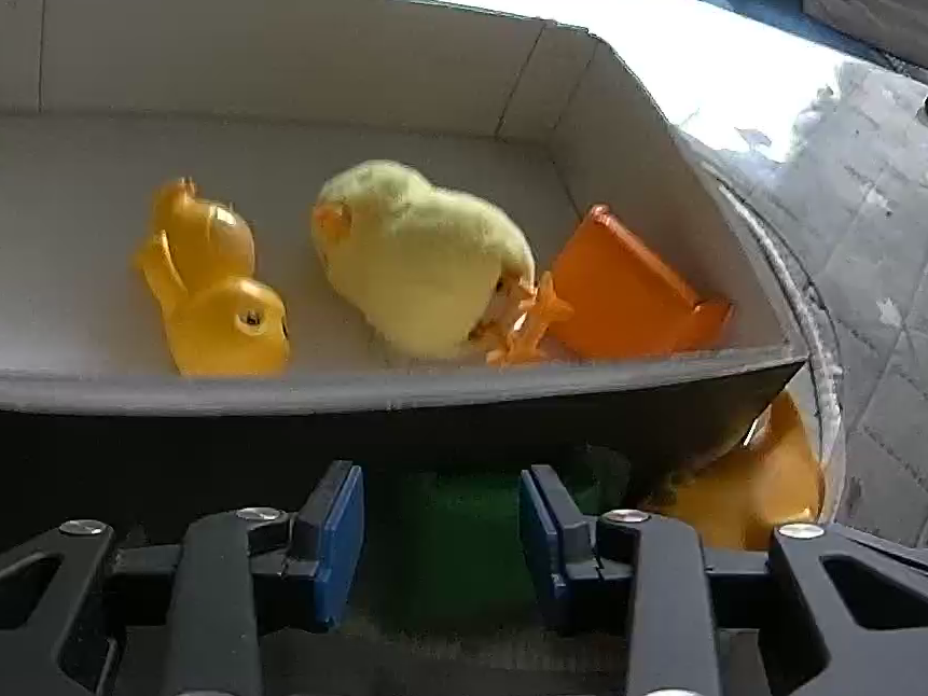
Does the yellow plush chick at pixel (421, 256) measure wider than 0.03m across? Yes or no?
Yes.
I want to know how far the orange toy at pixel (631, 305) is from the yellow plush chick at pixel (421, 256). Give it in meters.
About 0.08m.
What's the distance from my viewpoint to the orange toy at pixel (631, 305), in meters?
About 0.27m.
